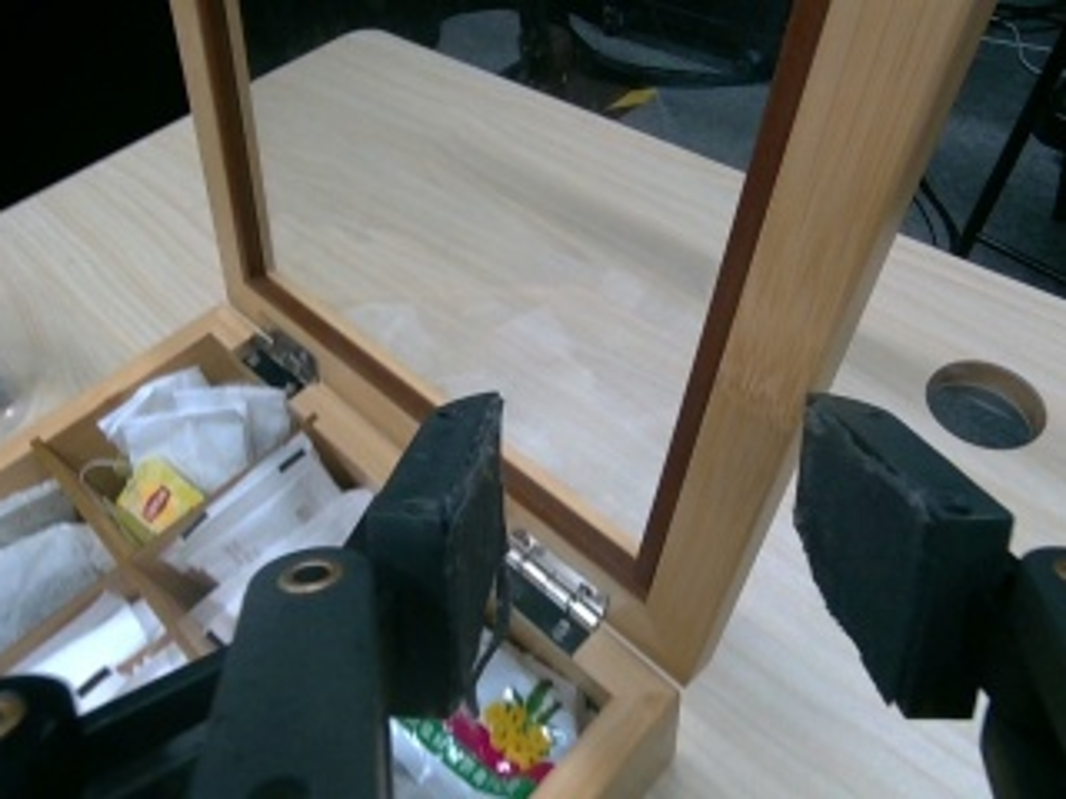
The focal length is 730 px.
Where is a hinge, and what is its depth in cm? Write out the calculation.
Location: (557, 600)
Opposite edges: (528, 614), (565, 566)
Size in the image = sqrt((565 - 528)^2 + (614 - 566)^2) = 61 px
Physical size ≈ 1.7 cm
Distance = focal length * physical size / size in the image = 730 * 1.7 / 61 = 20.3 cm
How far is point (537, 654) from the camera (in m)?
0.208
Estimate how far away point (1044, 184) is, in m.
1.388
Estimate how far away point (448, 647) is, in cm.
7.3
